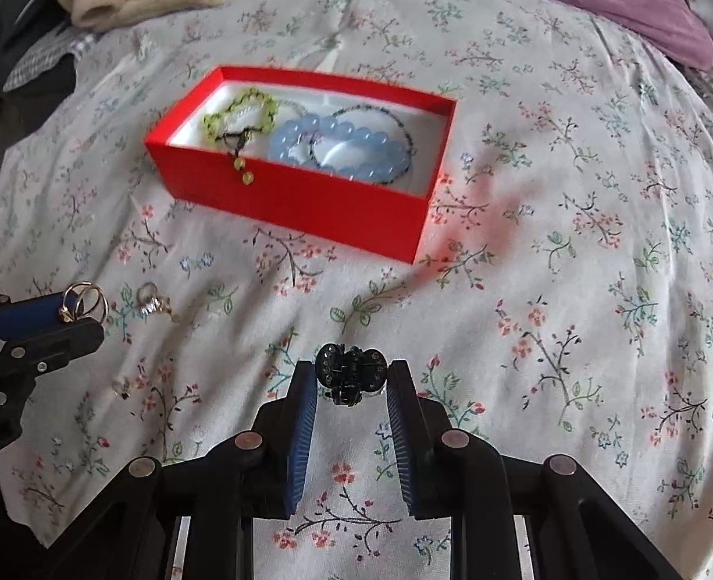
Is the small black hair clip less than 6 cm from the camera?
no

How big is the depth gap between pixel (484, 8) and pixel (73, 260) in centimetres?
roughly 9.2 cm

How much is the distance from pixel (133, 214) to pixel (249, 140) in centimetres?
roughly 10.6 cm

